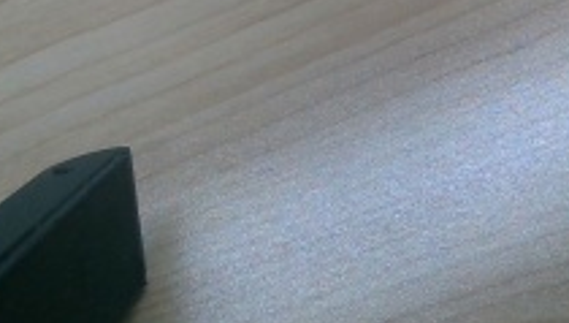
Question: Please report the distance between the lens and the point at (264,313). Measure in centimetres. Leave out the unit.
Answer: 10.1

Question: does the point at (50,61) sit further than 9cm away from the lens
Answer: Yes.

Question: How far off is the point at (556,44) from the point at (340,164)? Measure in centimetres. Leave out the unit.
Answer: 5.3

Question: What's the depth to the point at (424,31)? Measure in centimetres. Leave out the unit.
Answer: 12.1

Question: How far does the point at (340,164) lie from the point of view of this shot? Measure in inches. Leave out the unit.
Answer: 4.4

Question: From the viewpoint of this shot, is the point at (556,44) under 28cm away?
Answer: Yes.

